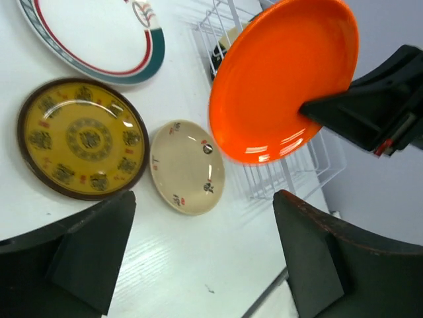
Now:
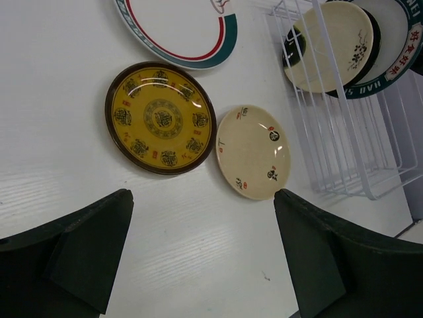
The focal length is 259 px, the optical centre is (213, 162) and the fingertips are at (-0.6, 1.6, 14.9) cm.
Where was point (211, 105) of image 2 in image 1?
[143, 122]
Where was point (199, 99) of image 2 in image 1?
[129, 116]
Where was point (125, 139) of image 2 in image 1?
[45, 165]
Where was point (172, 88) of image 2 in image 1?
[98, 106]
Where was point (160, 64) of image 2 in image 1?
[83, 80]
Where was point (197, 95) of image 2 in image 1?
[127, 112]
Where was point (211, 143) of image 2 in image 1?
[145, 162]
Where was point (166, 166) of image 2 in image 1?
[97, 191]
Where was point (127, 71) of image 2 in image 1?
[43, 88]
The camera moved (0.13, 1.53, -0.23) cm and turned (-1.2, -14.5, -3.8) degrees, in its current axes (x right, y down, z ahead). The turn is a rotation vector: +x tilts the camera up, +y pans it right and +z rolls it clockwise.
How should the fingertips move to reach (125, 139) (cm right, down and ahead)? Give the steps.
Match in image 1: (45, 165)
Lens distortion: small
Without the rotation = (45, 165) rotated by (1.2, 14.5, 3.8) degrees = (127, 152)
Shift in y = 152 − 139 = 13 px
Pixels from centre = 152 − 162 = -10 px
Depth = (focal length × move down − pixels from centre × move ahead) / shift = (259 × 1.53 − (-10) × (-0.23)) / 13 = (396.27 − 2.3) / 13 = 393.97 / 13 = 30.3 cm
Right of the camera = (x − centre x) × depth / focal length = (125 − 213) × 30.3 / 259 = -10.3 cm
Down from the camera = (y − centre y) × depth / focal length = (139 − 162) × 30.3 / 259 = -2.7 cm
Offset = (right, down, depth) − fingertips = (-10.3, -2.7, 30.3) − (-0.6, 1.6, 14.9) = (-9.7, -4.3, 15.4) cm
Between the fingers? no
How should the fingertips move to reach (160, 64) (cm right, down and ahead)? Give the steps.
Match in image 1: (83, 80)
Lens distortion: small
Without the rotation = (83, 80) rotated by (1.2, 14.5, 3.8) degrees = (162, 75)
Shift in y = 75 − 64 = 11 px
Pixels from centre = 75 − 162 = -87 px
Depth = (focal length × move down − pixels from centre × move ahead) / shift = (259 × 1.53 − (-87) × (-0.23)) / 11 = (396.27 − 20.01) / 11 = 376.26 / 11 = 34.2 cm
Right of the camera = (x − centre x) × depth / focal length = (160 − 213) × 34.2 / 259 = -7.0 cm
Down from the camera = (y − centre y) × depth / focal length = (64 − 162) × 34.2 / 259 = -12.9 cm
Offset = (right, down, depth) − fingertips = (-7.0, -12.9, 34.2) − (-0.6, 1.6, 14.9) = (-6.4, -14.5, 19.3) cm
Between the fingers? no
